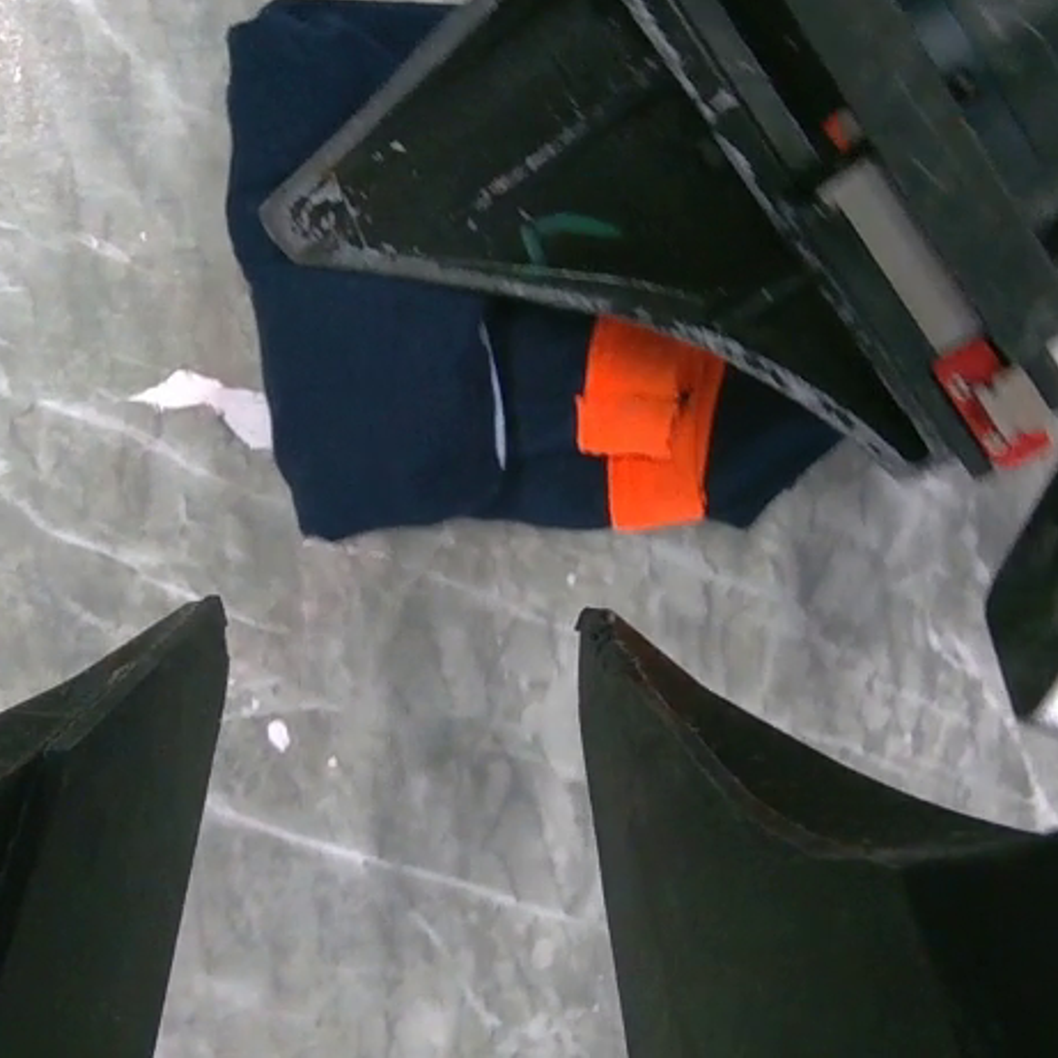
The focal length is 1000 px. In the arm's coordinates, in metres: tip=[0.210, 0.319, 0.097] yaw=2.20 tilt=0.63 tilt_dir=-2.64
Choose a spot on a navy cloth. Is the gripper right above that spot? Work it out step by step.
Navy cloth: pixel (377, 345)
Where the gripper would land: (381, 512)
Offset right in the image ≈ 0.000 m
Offset up in the image ≈ 0.036 m
Image right, in the arm's axes = (cos(yaw), sin(yaw)) = (cos(2.20), sin(2.20)) = (-0.589, 0.808)
Image up, in the arm's axes = (-sin(yaw), cos(yaw)) = (-0.808, -0.589)
Move = offset right * image right + offset up * image up = 0.000 * (-0.589, 0.808) + 0.036 * (-0.808, -0.589) = (-0.029, -0.021) m
Goal = tip + move = (0.210, 0.319) + (-0.029, -0.021) = (0.181, 0.298) m
Length of the move = sqrt((-0.029)^2 + (-0.021)^2) = 0.036 m
Lined up (within 0.02 m)? 0.036 >= 0.02, so no
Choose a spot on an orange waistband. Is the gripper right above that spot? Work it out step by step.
Orange waistband: pixel (648, 402)
Where the gripper would land: (381, 512)
Offset right in the image ≈ 0.056 m
Offset up in the image ≈ 0.023 m
Image right, in the arm's axes = (cos(yaw), sin(yaw)) = (cos(2.20), sin(2.20)) = (-0.589, 0.808)
Image up, in the arm's axes = (-sin(yaw), cos(yaw)) = (-0.808, -0.589)
Move = offset right * image right + offset up * image up = 0.056 * (-0.589, 0.808) + 0.023 * (-0.808, -0.589) = (-0.052, 0.032) m
Goal = tip + move = (0.210, 0.319) + (-0.052, 0.032) = (0.158, 0.351) m
Length of the move = sqrt((-0.052)^2 + 0.032^2) = 0.061 m
Lined up (within 0.02 m)? 0.061 >= 0.02, so no
